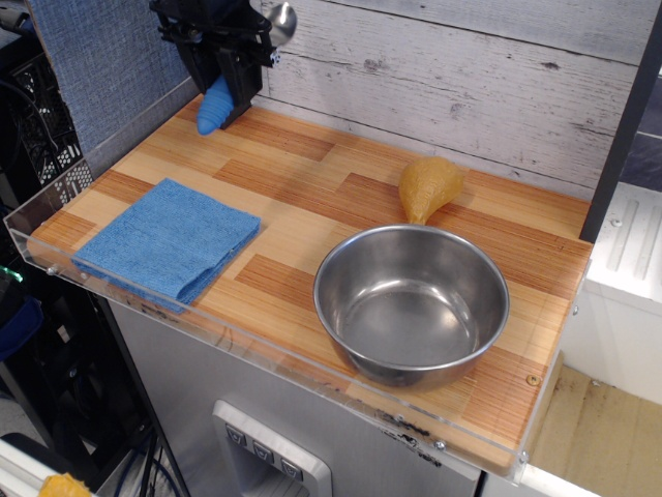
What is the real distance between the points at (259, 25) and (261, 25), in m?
0.001
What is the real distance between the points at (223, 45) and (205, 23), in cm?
2.1
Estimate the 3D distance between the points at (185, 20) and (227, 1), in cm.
3.1
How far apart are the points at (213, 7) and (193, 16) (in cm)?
1.6
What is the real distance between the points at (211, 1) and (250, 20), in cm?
2.7
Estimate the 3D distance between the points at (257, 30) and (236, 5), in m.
0.036
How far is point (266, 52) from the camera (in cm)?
41.1
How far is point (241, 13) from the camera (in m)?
0.411
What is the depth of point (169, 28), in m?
0.448
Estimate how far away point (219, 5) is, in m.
0.406
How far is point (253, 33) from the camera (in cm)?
39.8
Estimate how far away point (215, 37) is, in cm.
43.2
